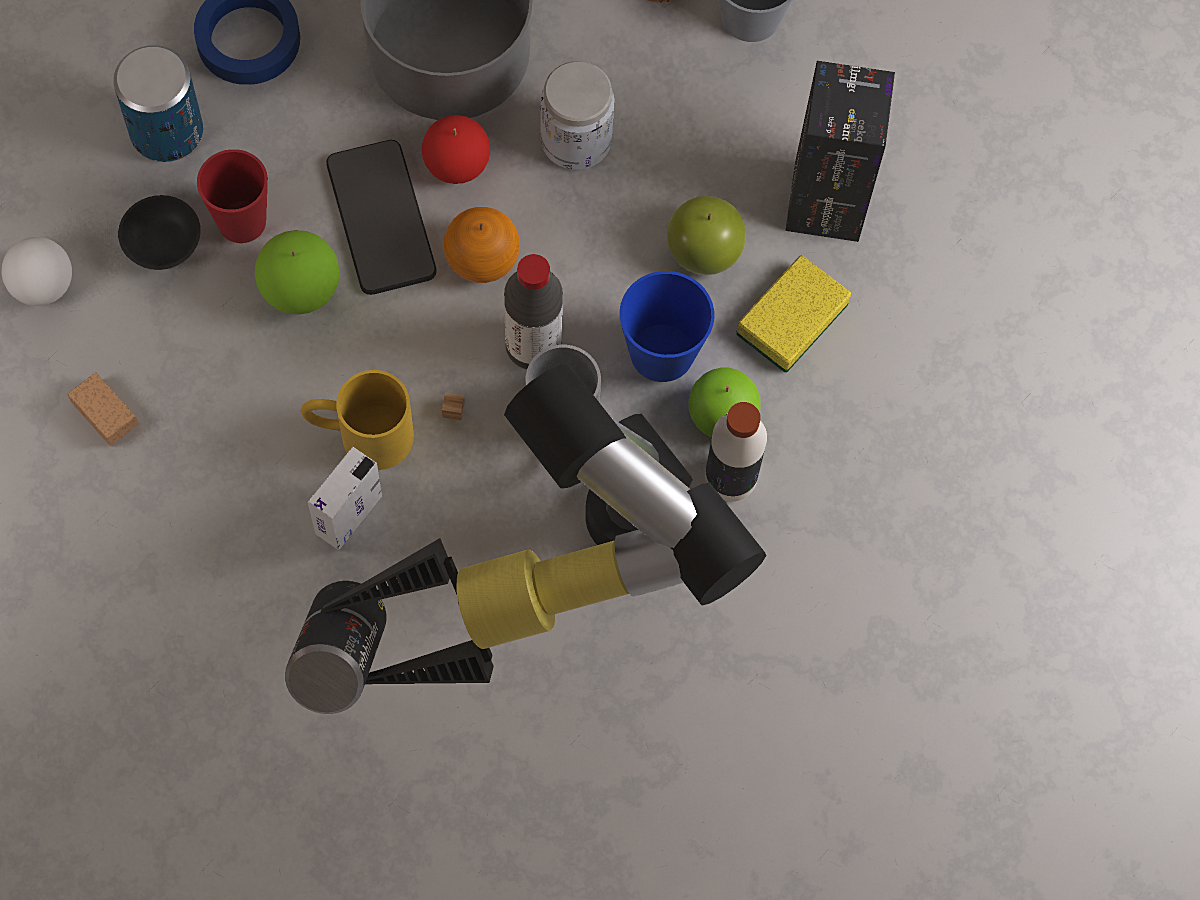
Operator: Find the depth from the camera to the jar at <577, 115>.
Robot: Approximately 2.39 meters.
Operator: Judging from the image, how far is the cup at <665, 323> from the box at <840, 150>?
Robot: Somewhere around 0.25 meters.
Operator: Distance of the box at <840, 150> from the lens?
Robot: About 2.30 meters from the camera.
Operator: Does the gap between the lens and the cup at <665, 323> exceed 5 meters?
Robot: No.
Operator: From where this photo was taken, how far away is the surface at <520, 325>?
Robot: It's about 2.31 meters away.
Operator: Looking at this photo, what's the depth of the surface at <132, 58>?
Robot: 2.39 meters or so.
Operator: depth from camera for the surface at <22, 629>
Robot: 2.30 meters.
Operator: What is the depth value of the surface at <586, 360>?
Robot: Close to 2.34 meters.
